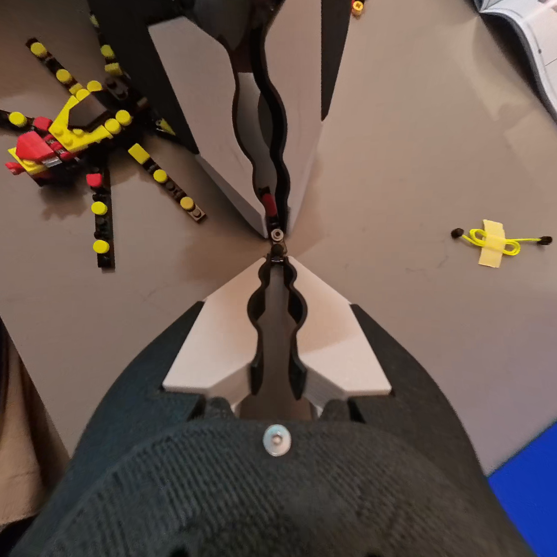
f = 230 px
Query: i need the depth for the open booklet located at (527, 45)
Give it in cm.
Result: About 17.9 cm
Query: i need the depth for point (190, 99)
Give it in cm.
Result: About 9.4 cm
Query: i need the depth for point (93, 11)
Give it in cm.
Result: About 7.3 cm
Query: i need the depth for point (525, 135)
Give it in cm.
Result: About 18.4 cm
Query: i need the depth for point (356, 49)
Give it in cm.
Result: About 17.9 cm
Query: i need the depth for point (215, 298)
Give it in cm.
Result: About 9.7 cm
